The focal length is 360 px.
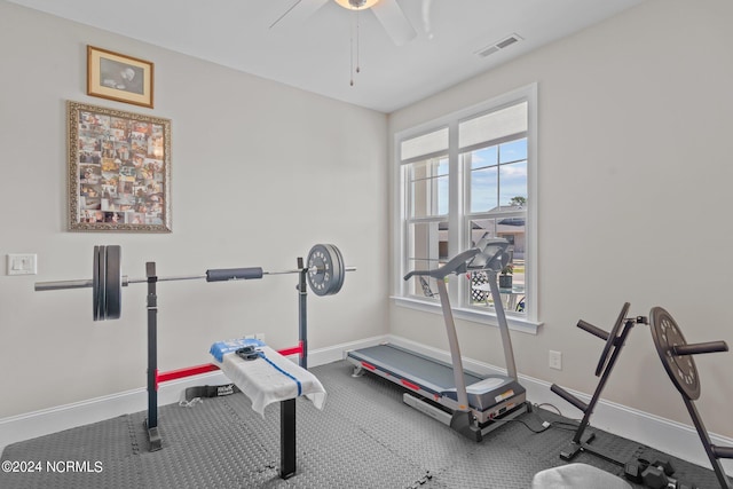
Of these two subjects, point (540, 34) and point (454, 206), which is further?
point (454, 206)

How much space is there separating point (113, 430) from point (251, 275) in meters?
1.35

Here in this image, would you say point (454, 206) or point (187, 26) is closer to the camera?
point (187, 26)

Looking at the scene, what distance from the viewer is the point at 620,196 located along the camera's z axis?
2434 mm

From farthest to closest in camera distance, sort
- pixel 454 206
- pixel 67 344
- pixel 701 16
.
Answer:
pixel 454 206, pixel 67 344, pixel 701 16

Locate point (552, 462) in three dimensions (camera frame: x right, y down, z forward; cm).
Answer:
(108, 127, 212)

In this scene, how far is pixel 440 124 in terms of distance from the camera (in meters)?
3.65

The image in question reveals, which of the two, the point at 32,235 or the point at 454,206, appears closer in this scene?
the point at 32,235

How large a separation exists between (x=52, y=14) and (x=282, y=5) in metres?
1.56

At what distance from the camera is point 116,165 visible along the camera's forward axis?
8.64 ft

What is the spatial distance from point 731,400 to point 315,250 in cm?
273

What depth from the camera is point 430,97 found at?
3758 mm

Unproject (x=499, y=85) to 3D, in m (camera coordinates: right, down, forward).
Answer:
(1.14, -1.36, 3.11)

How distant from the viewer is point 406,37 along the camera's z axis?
7.16 ft

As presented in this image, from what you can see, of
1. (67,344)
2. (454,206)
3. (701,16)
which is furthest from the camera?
(454,206)

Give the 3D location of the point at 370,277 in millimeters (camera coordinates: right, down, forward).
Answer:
(46, 378, 4148)

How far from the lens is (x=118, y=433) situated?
2.42 meters

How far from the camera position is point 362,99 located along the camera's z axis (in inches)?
151

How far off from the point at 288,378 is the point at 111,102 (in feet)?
7.71

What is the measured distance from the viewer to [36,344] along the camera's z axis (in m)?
2.38

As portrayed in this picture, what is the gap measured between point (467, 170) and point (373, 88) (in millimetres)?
1216

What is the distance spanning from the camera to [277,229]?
136 inches

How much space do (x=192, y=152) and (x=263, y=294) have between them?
1.36 m
